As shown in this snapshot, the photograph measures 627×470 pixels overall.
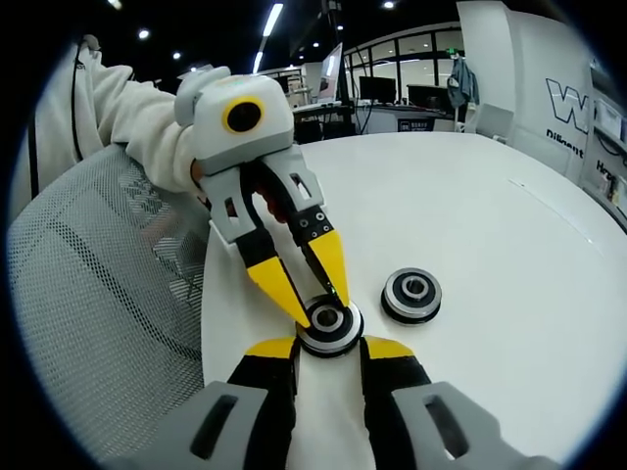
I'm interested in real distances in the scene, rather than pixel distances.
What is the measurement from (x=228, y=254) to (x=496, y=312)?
0.873 ft

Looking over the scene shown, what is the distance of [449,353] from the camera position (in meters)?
0.105

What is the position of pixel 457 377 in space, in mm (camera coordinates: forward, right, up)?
(90, 85, -87)

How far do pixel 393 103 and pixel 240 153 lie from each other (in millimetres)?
2843

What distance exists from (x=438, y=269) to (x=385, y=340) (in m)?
0.101

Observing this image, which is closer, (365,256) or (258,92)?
(258,92)

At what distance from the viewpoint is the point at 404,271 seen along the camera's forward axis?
0.147m

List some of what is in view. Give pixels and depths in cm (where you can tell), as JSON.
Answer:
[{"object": "mesh chair", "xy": [109, 295]}, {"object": "wheel", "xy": [410, 295], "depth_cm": 12.6}]

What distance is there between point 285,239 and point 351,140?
475 mm

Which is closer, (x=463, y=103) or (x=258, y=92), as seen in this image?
(x=258, y=92)

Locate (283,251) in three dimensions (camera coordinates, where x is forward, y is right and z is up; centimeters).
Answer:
(20.8, -4.1, -1.0)

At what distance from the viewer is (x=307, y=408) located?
92 mm

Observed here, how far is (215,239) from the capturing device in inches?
9.43

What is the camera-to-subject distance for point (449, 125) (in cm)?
174.5

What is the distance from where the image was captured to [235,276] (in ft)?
0.608

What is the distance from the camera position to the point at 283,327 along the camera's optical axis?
140 mm

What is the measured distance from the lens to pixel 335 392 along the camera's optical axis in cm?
10.0

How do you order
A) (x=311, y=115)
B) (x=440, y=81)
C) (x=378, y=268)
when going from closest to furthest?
(x=378, y=268) → (x=311, y=115) → (x=440, y=81)
